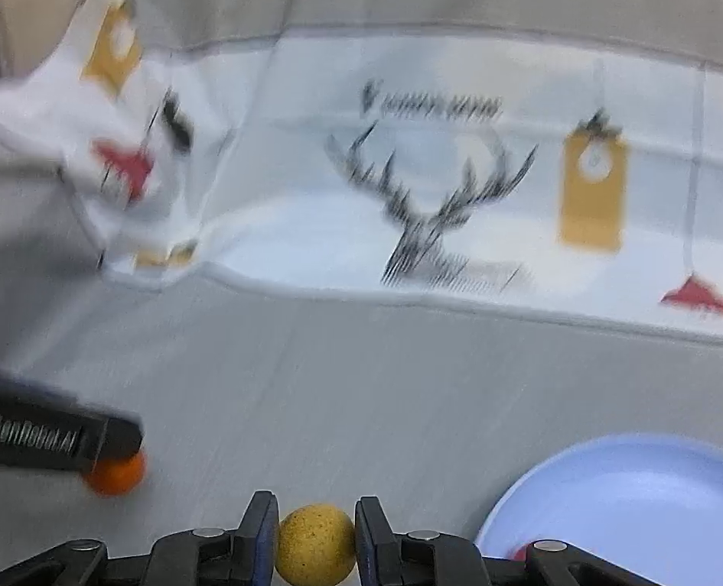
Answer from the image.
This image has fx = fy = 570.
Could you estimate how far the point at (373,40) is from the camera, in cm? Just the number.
49.5

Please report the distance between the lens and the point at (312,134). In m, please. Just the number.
0.540

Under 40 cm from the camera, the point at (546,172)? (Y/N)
N

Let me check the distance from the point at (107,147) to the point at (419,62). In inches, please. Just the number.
11.3

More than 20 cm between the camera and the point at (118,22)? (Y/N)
Y

